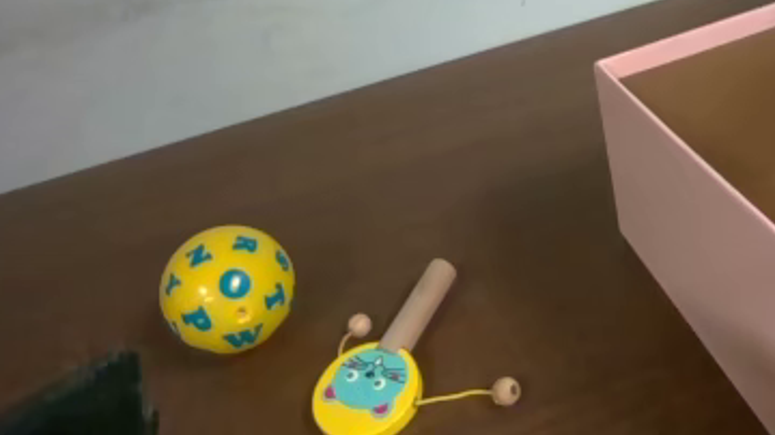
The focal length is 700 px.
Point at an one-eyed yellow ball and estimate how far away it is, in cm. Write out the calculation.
Location: (231, 272)
Edge pixels: (160, 289), (293, 289)
Apparent size = 293 - 160 = 133 px
Real size ≈ 6.2 cm
Distance from the camera = focal length · real size / apparent size = 700 · 6.2 / 133 = 32.6 cm
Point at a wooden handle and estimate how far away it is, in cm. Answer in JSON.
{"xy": [427, 296], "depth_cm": 34.9}
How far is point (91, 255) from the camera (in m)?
0.480
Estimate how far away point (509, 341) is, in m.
0.330
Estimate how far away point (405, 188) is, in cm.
46.4
